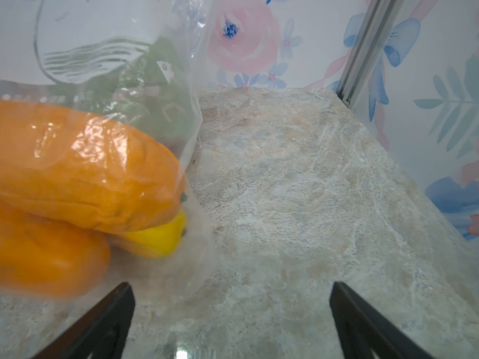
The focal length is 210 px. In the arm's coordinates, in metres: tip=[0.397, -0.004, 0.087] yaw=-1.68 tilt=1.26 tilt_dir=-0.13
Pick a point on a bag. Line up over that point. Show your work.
Bag: pixel (77, 114)
Going straight down, the gripper lands at: (230, 334)
Error right in the image ~ -0.088 m
Error up in the image ~ 0.067 m
Image right, in the arm's axes = (cos(yaw), sin(yaw)) = (cos(-1.68), sin(-1.68)) = (-0.109, -0.994)
Image up, in the arm's axes = (-sin(yaw), cos(yaw)) = (0.994, -0.109)
Move = error right * image right + error up * image up = -0.088 * (-0.109, -0.994) + 0.067 * (0.994, -0.109) = (0.076, 0.080) m
Goal = tip + move = (0.397, -0.004) + (0.076, 0.080) = (0.473, 0.076) m
Length of the move = sqrt(0.076**2 + 0.080**2) = 0.110 m
Lined up before moving (within 0.02 m)? 0.110 >= 0.02, so no
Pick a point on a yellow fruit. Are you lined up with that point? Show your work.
Yellow fruit: pixel (155, 242)
Going straight down, the gripper lands at: (230, 334)
Error right in the image ~ -0.055 m
Error up in the image ~ 0.039 m
Image right, in the arm's axes = (cos(yaw), sin(yaw)) = (cos(-1.68), sin(-1.68)) = (-0.109, -0.994)
Image up, in the arm's axes = (-sin(yaw), cos(yaw)) = (0.994, -0.109)
Move = error right * image right + error up * image up = -0.055 * (-0.109, -0.994) + 0.039 * (0.994, -0.109) = (0.045, 0.050) m
Goal = tip + move = (0.397, -0.004) + (0.045, 0.050) = (0.442, 0.046) m
Length of the move = sqrt(0.045**2 + 0.050**2) = 0.067 m
Lined up (within 0.02 m)? 0.067 >= 0.02, so no
